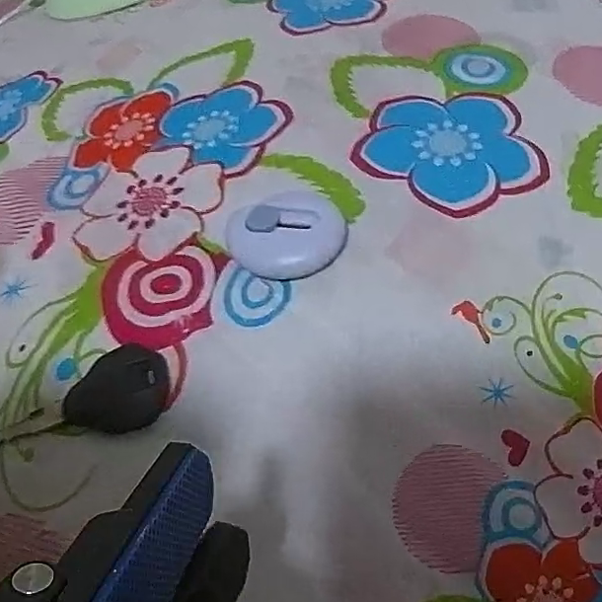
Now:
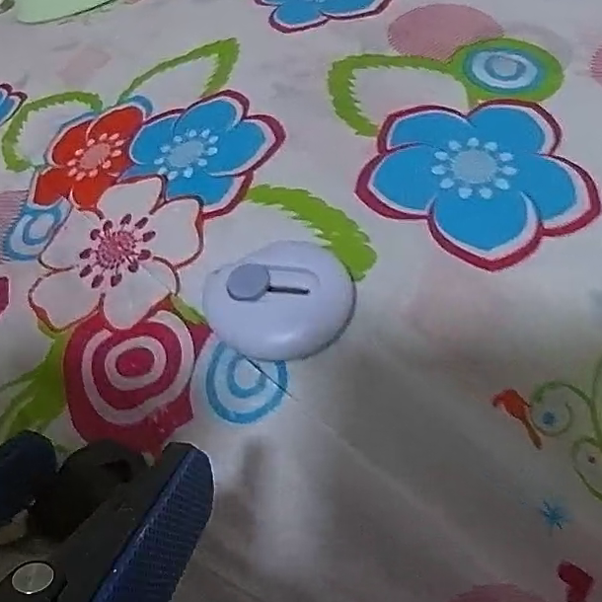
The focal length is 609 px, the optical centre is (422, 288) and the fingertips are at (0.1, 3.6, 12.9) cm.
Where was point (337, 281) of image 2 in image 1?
[334, 220]
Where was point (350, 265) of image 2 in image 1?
[345, 212]
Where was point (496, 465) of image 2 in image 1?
[453, 356]
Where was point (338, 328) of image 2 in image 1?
[333, 254]
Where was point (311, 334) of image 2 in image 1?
[312, 257]
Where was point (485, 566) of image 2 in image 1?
[443, 433]
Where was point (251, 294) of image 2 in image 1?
[264, 228]
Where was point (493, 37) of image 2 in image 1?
[472, 43]
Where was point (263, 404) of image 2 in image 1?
[270, 311]
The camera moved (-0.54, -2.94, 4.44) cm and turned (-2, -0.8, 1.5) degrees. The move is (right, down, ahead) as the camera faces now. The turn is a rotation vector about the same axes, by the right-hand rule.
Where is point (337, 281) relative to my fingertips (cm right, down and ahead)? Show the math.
Same point in image 1: (334, 220)
Lens distortion: small
Corrected for the turn = (334, 220) rotated by (2, 0.8, -1.5) degrees = (340, 201)
Shift in y = 201 - 281 = -80 px
Pixels from centre = 201 - 288 = -87 px
Depth = (focal length * move down - pixels from centre * move ahead) / shift = (609 * (-2.94) - (-87) * 4.44) / (-80) = (-1790.46 - (-386.28)) / (-80) = -1404.18 / (-80) = 17.6 cm
Right of the camera = (x - centre x) * depth / focal length = (337 - 422) * 17.6 / 609 = -2.5 cm
Down from the camera = (y - centre y) * depth / focal length = (281 - 288) * 17.6 / 609 = -0.2 cm
Offset = (right, down, depth) - fingertips = (-2.5, -0.2, 17.6) - (0.1, 3.6, 12.9) = (-2.6, -3.8, 4.7) cm
If I closed now, would that point be between the fingertips? no
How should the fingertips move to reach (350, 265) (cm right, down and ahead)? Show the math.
Same point in image 1: (345, 212)
Lens distortion: small
Corrected for the turn = (345, 212) rotated by (2, 0.8, -1.5) degrees = (351, 192)
Shift in y = 192 - 265 = -73 px
Pixels from centre = 192 - 288 = -96 px
Depth = (focal length * move down - pixels from centre * move ahead) / shift = (609 * (-2.94) - (-96) * 4.44) / (-73) = (-1790.46 - (-426.24)) / (-73) = -1364.22 / (-73) = 18.7 cm
Right of the camera = (x - centre x) * depth / focal length = (350 - 422) * 18.7 / 609 = -2.2 cm
Down from the camera = (y - centre y) * depth / focal length = (265 - 288) * 18.7 / 609 = -0.7 cm
Offset = (right, down, depth) - fingertips = (-2.2, -0.7, 18.7) - (0.1, 3.6, 12.9) = (-2.3, -4.3, 5.8) cm
If I closed now, would that point be between the fingertips? no
